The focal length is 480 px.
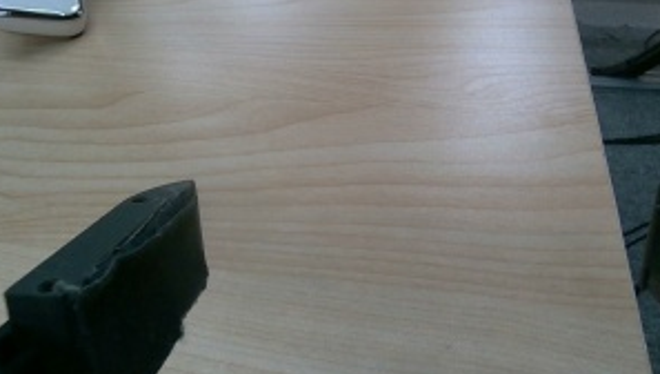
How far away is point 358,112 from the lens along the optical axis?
7.89 inches

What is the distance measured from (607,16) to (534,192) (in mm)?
1710

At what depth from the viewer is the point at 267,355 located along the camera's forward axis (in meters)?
0.134

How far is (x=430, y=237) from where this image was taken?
0.500 ft

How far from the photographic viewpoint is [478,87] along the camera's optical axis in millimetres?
203

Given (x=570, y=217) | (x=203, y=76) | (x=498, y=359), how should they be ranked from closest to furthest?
(x=498, y=359) < (x=570, y=217) < (x=203, y=76)

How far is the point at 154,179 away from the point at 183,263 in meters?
0.109

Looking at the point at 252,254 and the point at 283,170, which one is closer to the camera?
the point at 252,254

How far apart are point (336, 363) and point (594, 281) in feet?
0.253

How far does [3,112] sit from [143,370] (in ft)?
0.667

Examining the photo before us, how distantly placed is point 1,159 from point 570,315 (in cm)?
21.7

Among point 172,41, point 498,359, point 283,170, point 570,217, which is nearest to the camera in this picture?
point 498,359

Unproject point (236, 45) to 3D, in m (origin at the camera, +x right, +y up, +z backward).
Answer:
(-0.047, 0.072, -0.250)

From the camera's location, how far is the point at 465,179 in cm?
16.7

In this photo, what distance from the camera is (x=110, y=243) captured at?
2.85 inches

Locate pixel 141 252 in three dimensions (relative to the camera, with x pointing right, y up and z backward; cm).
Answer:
(-2.7, -1.0, -7.5)

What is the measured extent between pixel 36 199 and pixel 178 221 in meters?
0.130

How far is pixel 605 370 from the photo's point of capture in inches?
4.59

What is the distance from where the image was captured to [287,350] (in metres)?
0.133

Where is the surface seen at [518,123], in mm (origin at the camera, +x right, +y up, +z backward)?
(75, 25, -184)

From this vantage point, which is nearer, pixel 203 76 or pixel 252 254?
pixel 252 254

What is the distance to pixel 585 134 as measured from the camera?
174mm

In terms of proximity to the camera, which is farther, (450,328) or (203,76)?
(203,76)
